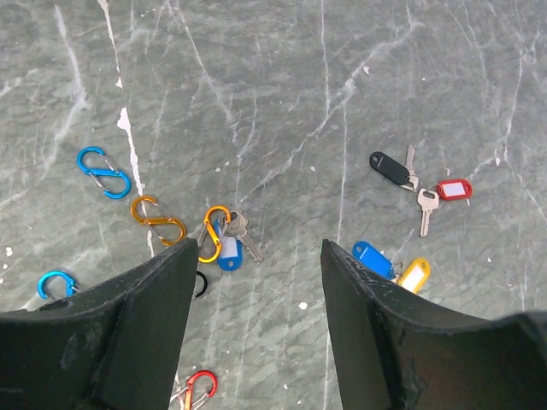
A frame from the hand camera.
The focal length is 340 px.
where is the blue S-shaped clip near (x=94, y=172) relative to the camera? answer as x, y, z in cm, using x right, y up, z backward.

[-14.6, 2.8, -27.3]

